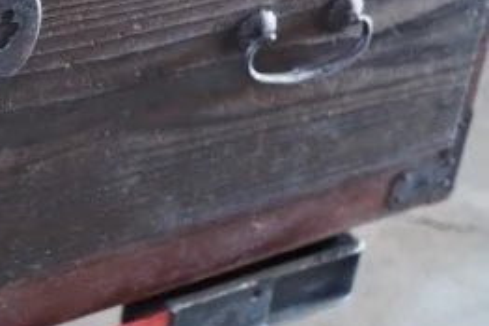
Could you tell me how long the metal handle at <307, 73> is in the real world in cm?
9 centimetres
